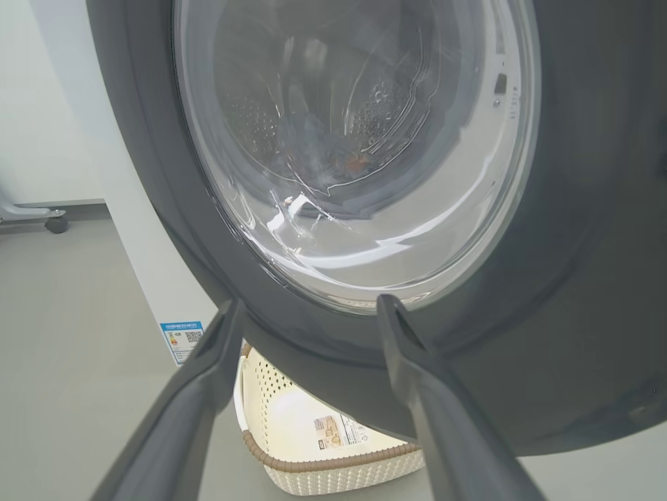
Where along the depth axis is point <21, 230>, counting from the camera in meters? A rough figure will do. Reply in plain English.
The depth is 0.94 metres.

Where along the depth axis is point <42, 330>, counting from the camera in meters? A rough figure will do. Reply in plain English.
The depth is 0.66 metres.

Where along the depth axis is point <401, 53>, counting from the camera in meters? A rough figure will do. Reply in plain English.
The depth is 0.39 metres.

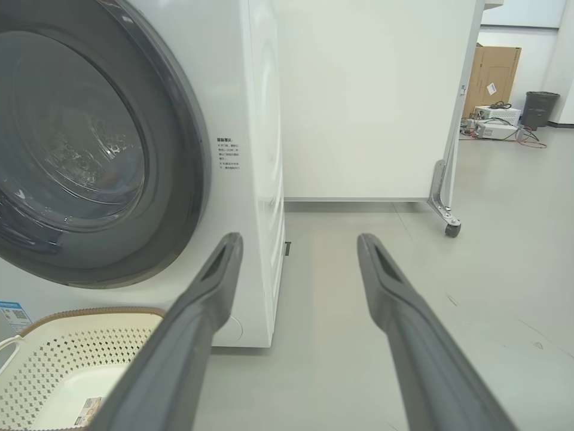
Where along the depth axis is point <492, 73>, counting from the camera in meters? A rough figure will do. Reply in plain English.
The depth is 2.22 metres.

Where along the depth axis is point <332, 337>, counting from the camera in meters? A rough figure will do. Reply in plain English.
The depth is 0.65 metres.

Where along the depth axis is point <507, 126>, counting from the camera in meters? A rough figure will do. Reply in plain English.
The depth is 2.14 metres.

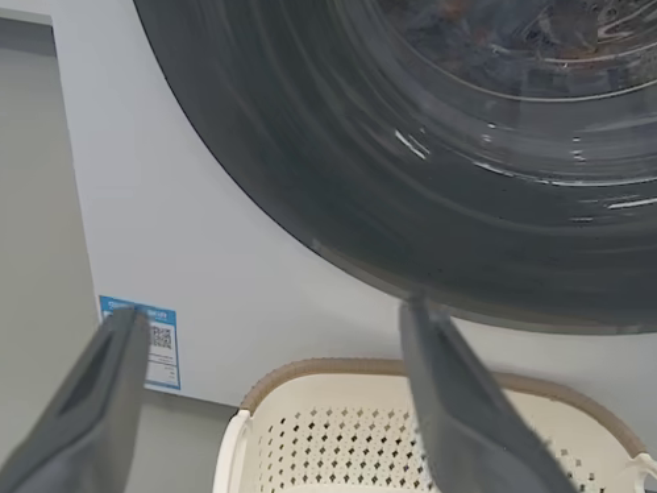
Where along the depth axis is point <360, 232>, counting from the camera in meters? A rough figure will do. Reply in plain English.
The depth is 0.40 metres.

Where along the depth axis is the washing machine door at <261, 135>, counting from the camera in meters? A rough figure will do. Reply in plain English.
The depth is 0.37 metres.

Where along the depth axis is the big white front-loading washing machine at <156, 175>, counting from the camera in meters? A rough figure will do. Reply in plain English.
The depth is 0.43 metres.

